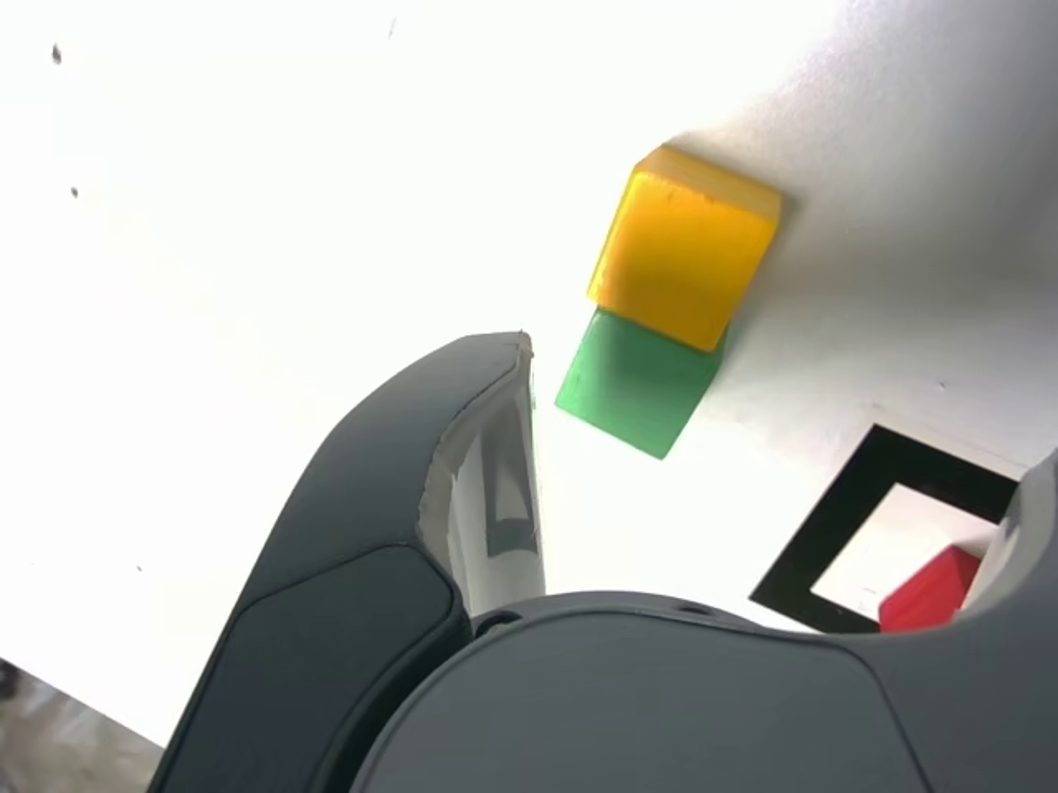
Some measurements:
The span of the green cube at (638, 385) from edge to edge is 0.040 metres.
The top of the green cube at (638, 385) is 0.037 metres above the work surface.
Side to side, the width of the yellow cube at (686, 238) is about 0.040 metres.
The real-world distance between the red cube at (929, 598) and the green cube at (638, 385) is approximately 0.133 metres.
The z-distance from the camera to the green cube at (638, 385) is 0.202 metres.
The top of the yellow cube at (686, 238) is 0.040 metres above the work surface.
